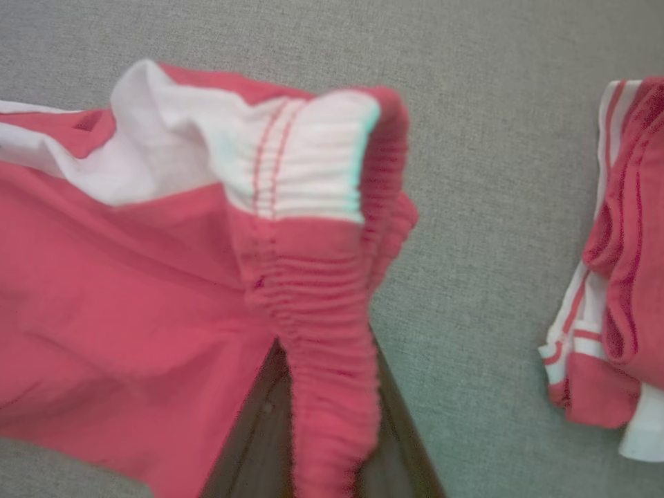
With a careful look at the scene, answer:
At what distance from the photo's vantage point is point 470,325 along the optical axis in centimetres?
15.9

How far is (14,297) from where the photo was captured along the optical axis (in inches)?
5.23

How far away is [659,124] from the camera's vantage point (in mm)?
150

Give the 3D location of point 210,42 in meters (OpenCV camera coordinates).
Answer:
(-0.068, -0.116, 0.197)

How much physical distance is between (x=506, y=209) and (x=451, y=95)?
7.0cm

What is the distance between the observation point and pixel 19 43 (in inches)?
7.75

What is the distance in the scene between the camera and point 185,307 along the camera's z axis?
130 mm

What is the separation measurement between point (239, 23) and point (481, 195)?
166 mm

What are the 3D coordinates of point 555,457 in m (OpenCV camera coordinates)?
(0.101, 0.094, 0.147)

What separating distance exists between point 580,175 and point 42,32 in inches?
12.42

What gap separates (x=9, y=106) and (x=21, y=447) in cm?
18.0

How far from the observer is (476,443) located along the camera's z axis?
14.8cm

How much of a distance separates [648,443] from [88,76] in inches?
12.77

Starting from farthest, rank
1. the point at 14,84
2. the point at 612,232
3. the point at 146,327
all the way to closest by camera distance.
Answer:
the point at 14,84
the point at 612,232
the point at 146,327

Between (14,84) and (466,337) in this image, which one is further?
(14,84)

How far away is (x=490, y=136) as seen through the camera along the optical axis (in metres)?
0.186

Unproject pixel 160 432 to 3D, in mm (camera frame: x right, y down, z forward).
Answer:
(-70, 75, 131)

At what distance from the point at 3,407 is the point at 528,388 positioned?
0.749 feet

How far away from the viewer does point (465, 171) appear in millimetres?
179

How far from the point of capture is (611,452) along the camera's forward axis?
0.148m

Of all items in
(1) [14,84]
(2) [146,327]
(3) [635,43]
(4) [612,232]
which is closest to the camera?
(2) [146,327]

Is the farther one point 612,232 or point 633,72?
point 633,72
